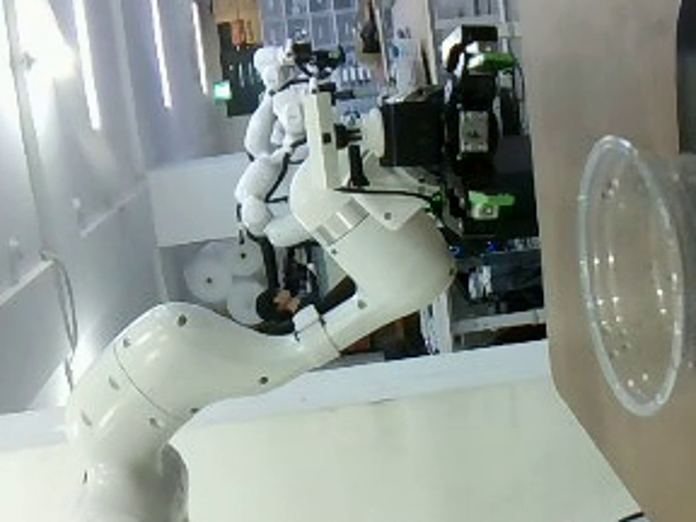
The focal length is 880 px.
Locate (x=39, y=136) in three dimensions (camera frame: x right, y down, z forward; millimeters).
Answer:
(-1577, -658, 4235)

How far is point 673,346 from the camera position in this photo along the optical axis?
0.784ft

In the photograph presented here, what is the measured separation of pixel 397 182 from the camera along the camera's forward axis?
0.709m

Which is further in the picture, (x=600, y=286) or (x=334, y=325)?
(x=334, y=325)

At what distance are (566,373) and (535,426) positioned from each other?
3.330ft

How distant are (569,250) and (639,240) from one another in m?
0.603

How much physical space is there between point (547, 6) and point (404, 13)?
2.141 metres

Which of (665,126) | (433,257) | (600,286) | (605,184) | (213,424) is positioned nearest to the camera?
(605,184)

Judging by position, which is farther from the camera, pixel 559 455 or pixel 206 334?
pixel 559 455

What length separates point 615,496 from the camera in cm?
196.1

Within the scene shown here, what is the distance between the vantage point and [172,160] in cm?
656.4

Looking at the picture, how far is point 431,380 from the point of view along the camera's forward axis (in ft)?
6.393

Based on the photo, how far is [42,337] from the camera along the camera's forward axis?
4.060 meters

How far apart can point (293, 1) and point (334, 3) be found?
0.327 m

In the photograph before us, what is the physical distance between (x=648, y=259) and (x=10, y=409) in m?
3.753

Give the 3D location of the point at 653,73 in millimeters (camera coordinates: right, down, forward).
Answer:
(216, -138, 586)

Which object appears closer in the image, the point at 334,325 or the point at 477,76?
the point at 477,76

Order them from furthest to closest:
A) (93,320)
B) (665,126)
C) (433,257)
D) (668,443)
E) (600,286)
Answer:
(93,320) → (433,257) → (668,443) → (665,126) → (600,286)

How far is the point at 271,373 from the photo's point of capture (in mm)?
817

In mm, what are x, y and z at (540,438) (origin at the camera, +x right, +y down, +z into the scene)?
(440, 404, 1918)

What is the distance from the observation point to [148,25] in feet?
20.044

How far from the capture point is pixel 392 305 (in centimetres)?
79.8

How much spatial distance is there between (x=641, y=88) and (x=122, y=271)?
5.072 m
